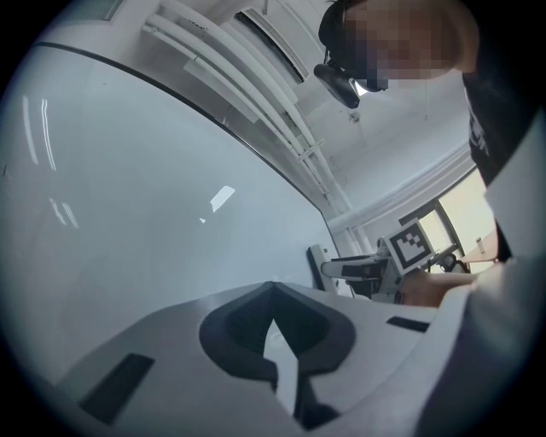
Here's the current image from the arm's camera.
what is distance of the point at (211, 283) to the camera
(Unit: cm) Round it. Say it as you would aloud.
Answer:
ten centimetres
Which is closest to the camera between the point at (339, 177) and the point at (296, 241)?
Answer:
the point at (296, 241)
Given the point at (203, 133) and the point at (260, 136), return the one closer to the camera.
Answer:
the point at (203, 133)
